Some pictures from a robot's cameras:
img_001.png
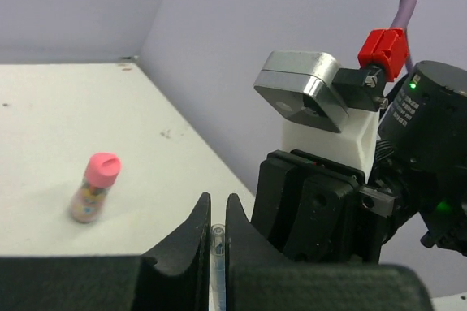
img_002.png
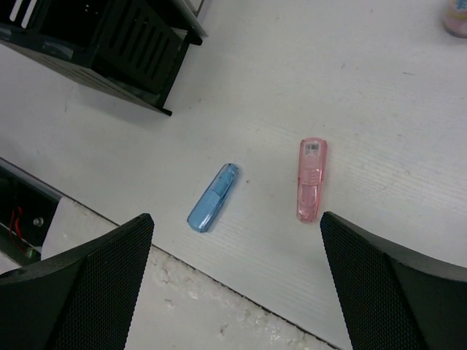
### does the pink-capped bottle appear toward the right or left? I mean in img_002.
right

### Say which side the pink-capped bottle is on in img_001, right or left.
left

